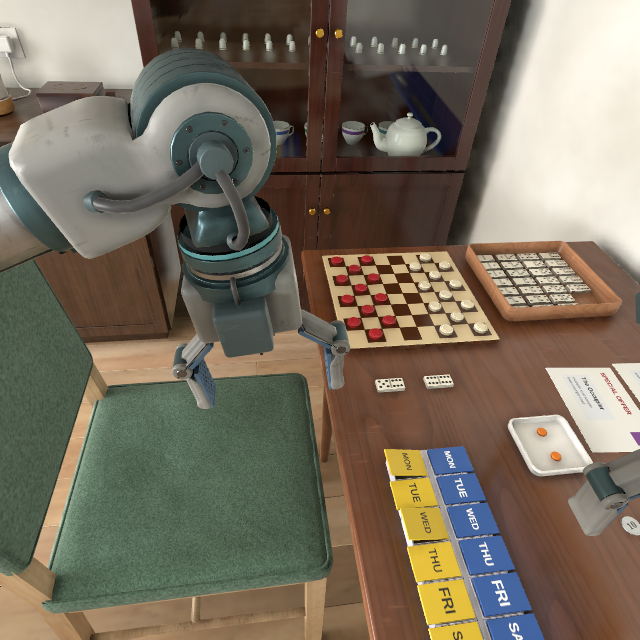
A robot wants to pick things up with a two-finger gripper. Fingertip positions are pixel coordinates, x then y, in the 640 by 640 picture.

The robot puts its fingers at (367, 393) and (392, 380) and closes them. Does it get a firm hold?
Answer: No

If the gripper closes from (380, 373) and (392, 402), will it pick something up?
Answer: Yes

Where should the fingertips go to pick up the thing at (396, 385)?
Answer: [[383, 376], [389, 397]]

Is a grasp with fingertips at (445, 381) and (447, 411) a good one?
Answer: No

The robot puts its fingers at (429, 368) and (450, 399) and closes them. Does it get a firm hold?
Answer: Yes

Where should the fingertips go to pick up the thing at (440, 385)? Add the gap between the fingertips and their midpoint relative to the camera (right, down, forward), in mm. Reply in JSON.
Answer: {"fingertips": [[434, 372], [443, 393]], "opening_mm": 43, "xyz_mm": [191, 101, 736]}

